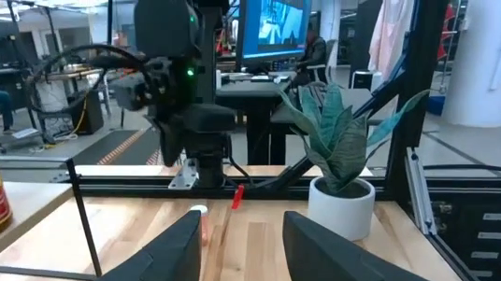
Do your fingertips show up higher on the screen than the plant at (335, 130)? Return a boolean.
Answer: false
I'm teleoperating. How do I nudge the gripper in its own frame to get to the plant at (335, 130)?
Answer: 164mm to the right, 40mm down and 342mm forward
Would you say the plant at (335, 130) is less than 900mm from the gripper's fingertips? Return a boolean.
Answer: true
